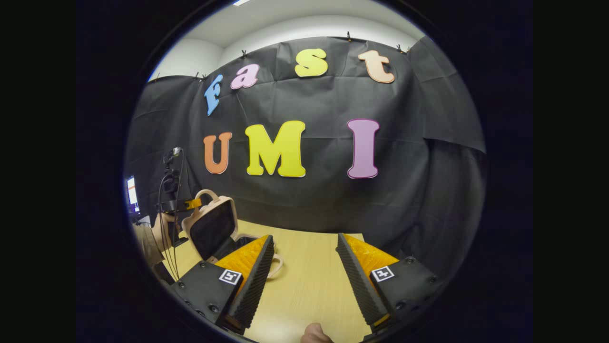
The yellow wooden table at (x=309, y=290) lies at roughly 46.9 cm from the camera.
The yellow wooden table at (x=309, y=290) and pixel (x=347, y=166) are 64.2 cm apart.
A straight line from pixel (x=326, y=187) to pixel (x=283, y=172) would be 23.1 cm long.
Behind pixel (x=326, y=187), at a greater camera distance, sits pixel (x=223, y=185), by 18.0 cm.
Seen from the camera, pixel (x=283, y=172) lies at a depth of 79.3 cm.
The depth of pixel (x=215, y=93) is 80.6 cm.
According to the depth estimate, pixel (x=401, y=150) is 65.8 cm from the camera.
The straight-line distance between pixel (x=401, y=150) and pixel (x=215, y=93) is 127.3 cm.
